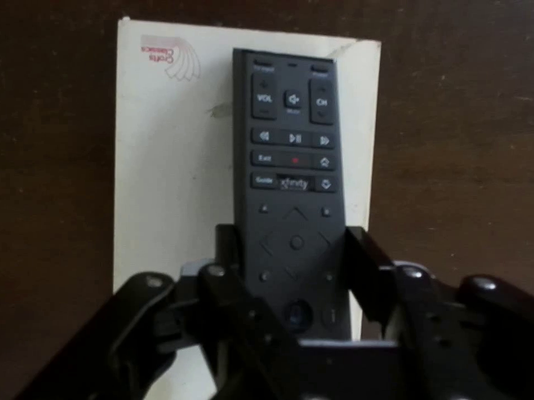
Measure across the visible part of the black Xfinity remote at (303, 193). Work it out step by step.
Actual size ≈ 4.5 cm
Edge pixels: (233, 197), (342, 191)
Size in the image = √((342 - 233)² + (197 - 191)²) = 109 px
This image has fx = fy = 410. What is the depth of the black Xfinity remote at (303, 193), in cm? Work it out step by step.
Depth = focal length · actual size / size in the image = 410 · 4.5 / 109 = 16.9 cm
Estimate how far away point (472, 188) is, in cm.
21.7
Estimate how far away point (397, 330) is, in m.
0.103
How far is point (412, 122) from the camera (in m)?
0.210
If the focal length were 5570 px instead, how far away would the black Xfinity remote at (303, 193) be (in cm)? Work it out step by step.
Depth = focal length · actual size / size in the image = 5570 · 4.5 / 109 = 230.0 cm
